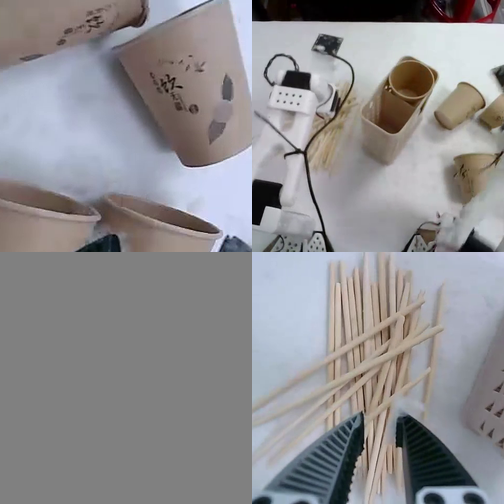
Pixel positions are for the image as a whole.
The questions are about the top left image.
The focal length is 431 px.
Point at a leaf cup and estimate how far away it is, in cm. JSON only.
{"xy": [194, 80], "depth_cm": 22.4}
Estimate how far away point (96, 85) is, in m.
0.274
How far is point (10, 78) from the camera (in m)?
0.257
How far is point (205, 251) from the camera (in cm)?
23.5
